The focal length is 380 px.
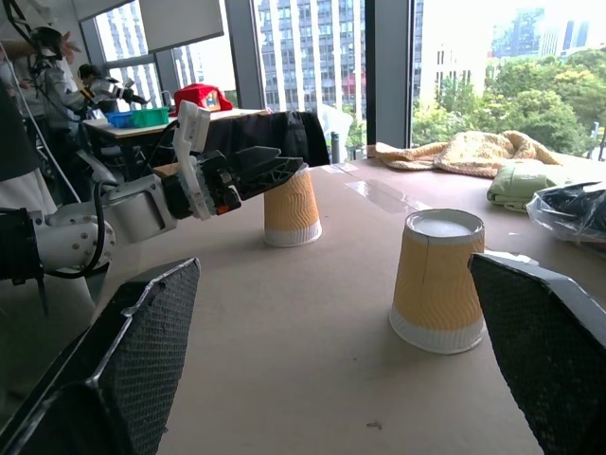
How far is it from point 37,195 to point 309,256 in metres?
0.723

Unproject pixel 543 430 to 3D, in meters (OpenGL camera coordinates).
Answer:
(0.047, -0.039, -0.070)

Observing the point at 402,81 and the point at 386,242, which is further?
the point at 402,81

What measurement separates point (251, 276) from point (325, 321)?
4.25 inches

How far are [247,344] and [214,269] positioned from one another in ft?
0.435

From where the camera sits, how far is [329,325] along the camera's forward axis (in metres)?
0.300

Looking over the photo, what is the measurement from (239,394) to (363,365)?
3.35 inches

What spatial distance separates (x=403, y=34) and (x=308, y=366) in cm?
113.3

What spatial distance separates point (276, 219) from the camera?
0.429 metres

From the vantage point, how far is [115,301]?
71mm

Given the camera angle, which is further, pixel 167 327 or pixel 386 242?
pixel 386 242

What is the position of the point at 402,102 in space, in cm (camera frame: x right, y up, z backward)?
(33.1, 39.0, -117.5)

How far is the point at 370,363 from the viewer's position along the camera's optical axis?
0.256 metres

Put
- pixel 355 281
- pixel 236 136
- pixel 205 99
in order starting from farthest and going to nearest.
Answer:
pixel 205 99 → pixel 236 136 → pixel 355 281

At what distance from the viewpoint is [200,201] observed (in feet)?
1.186

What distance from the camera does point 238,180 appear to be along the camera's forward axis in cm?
36.8

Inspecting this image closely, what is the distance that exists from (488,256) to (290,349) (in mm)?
209

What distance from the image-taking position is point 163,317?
78 mm

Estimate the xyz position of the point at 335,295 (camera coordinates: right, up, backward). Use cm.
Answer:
(3.4, -6.2, -33.8)

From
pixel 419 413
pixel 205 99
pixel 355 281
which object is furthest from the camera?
pixel 205 99

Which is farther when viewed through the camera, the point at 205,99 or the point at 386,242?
the point at 205,99

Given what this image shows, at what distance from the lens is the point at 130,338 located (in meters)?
0.065

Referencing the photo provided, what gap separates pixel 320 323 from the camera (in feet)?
0.992
